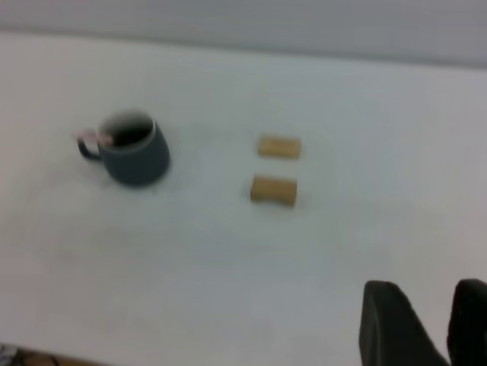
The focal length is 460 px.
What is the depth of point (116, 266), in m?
0.594
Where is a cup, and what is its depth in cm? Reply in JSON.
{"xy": [132, 146], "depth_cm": 63.9}
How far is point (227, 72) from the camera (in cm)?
81.5
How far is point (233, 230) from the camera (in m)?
0.622
